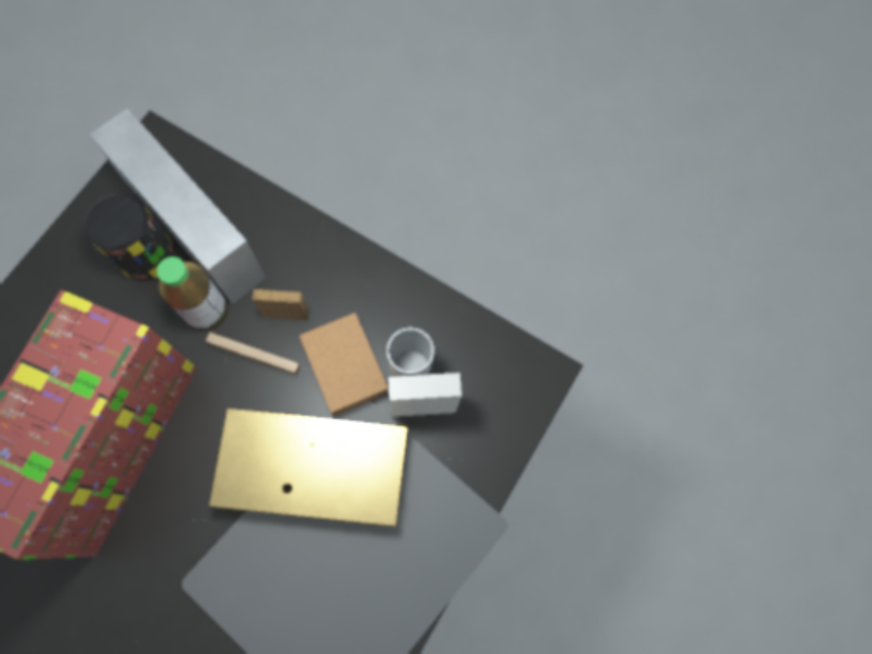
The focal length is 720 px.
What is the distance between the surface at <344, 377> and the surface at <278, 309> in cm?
12.0 centimeters.

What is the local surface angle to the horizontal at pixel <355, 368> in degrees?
0 deg.

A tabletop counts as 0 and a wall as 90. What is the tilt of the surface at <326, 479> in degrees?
0 deg.

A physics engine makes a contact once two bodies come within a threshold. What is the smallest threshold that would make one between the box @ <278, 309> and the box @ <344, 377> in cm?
2.4 centimeters.

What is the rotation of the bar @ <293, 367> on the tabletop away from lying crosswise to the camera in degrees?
19 deg.

